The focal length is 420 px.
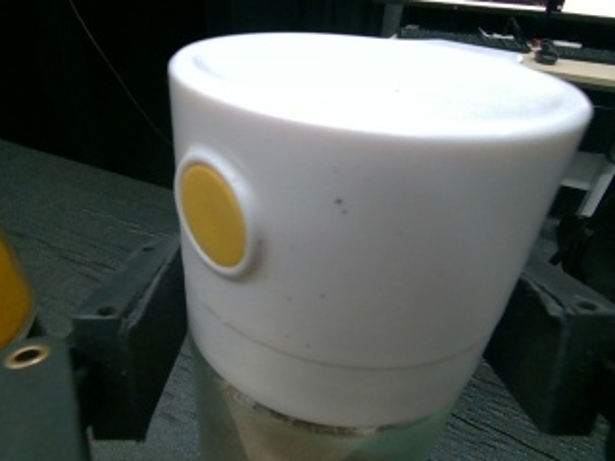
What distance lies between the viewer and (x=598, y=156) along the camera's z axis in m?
1.567

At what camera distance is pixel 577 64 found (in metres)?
1.394

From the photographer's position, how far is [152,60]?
1.445 meters

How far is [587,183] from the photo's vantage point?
1.630 m

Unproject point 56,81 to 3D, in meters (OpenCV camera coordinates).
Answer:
(-0.917, -0.545, 1.471)

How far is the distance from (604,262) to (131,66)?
152.9 centimetres

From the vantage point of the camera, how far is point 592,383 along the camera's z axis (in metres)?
0.071

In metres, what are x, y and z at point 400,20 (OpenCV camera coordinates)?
(0.357, -0.813, 1.626)

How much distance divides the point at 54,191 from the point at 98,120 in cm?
147.7

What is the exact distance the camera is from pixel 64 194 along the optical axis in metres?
0.312

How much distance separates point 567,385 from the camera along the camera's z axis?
0.071 m

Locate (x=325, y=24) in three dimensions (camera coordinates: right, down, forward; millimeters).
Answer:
(75, -875, 1768)

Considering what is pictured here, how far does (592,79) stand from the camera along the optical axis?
126.7 centimetres

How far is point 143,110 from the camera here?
1.544 meters
